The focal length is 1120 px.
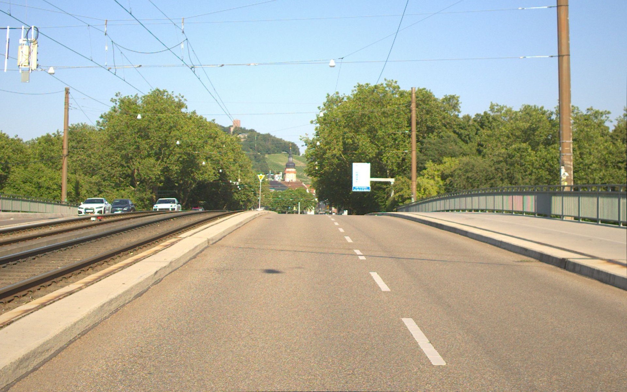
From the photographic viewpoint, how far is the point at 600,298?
1439 cm

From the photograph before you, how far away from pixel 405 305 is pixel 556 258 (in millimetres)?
7748

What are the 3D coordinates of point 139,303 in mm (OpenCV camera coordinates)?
(-2045, 1314, 13301)

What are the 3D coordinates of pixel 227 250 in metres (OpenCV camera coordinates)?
(-1.68, 1.17, 22.52)

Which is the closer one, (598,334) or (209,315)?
(598,334)

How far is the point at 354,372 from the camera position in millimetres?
8760

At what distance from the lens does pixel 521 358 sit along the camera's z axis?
9.54 m

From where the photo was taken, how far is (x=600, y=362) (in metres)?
9.21

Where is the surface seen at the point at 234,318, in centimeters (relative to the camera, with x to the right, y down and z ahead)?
(-82, 134, 1201)

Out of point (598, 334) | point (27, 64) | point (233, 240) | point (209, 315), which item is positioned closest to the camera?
point (598, 334)

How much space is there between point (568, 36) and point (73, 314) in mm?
32142

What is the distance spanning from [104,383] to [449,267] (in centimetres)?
1128

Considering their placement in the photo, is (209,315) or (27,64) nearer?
(209,315)

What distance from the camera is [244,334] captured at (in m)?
10.8

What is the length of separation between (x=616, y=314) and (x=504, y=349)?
3.19 metres

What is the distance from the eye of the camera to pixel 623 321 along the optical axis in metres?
12.0

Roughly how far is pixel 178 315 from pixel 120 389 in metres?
4.22

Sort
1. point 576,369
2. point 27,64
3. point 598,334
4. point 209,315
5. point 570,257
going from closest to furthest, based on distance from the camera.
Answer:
1. point 576,369
2. point 598,334
3. point 209,315
4. point 570,257
5. point 27,64

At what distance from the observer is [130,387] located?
8.12 metres

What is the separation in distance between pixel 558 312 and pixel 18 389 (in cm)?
680

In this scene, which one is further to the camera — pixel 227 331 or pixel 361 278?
pixel 361 278

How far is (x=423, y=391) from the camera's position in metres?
7.97

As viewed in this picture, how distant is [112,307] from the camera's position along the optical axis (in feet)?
39.4
